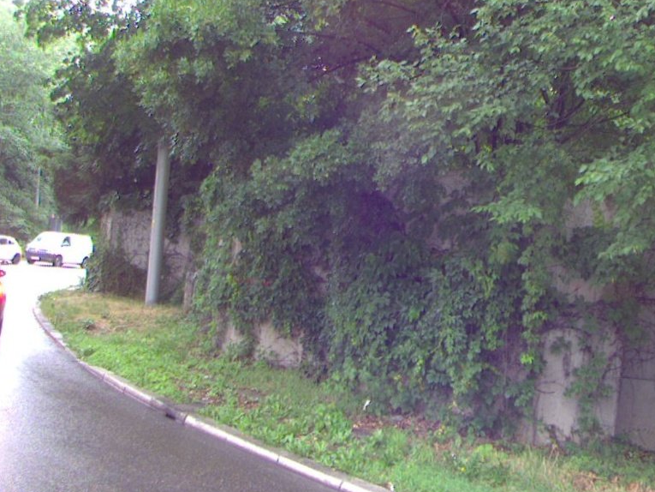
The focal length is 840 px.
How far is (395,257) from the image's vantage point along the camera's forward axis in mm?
9954

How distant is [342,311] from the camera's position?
1043 centimetres

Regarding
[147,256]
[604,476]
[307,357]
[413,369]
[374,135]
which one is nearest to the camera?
[604,476]

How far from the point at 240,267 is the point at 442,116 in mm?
6742

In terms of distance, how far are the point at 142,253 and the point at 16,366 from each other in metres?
13.3

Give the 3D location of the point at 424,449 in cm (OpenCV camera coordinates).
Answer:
(96, 195, 825)

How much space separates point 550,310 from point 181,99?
16.2 feet

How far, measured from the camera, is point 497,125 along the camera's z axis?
682cm

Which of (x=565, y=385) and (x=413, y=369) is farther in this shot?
(x=413, y=369)

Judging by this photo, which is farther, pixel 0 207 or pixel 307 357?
pixel 0 207

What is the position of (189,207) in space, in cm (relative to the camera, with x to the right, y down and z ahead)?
(-345, -90, 2178)

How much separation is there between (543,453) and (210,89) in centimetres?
566

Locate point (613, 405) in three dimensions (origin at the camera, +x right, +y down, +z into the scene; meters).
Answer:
(3.21, 1.71, 9.19)

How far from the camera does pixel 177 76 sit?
32.0 ft

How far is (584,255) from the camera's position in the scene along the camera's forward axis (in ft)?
28.2

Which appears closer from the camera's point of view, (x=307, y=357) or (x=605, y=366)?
(x=605, y=366)

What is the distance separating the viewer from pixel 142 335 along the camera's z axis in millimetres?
16646

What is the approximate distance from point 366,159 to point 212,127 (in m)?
2.88

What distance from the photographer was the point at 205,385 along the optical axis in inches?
455

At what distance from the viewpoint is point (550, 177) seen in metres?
7.84

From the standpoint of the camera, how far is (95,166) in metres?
26.1

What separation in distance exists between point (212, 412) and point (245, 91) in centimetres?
354

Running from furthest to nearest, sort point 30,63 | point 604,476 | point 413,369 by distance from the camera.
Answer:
point 30,63 → point 413,369 → point 604,476
